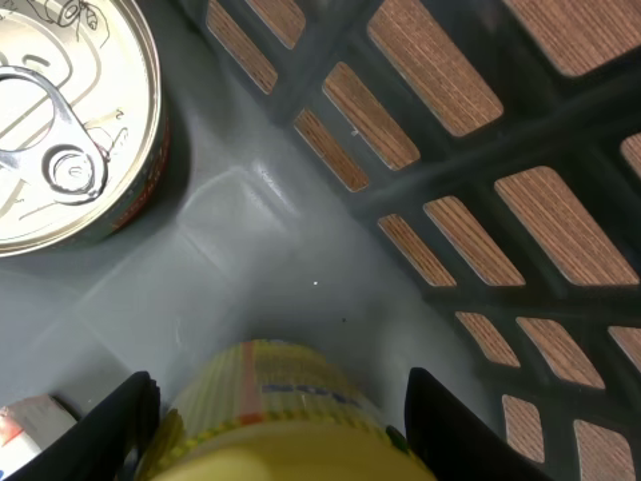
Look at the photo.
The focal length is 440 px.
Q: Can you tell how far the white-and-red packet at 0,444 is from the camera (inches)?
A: Its depth is about 3.9 inches.
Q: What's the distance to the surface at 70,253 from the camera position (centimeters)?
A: The camera is 12.0 centimeters from the surface at 70,253.
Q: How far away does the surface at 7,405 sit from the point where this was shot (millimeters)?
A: Maybe 108 millimeters.
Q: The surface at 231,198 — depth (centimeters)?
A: 13.3 centimeters, roughly.
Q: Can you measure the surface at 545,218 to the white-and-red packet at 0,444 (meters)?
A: 0.132 meters
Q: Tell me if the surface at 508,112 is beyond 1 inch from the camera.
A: Yep
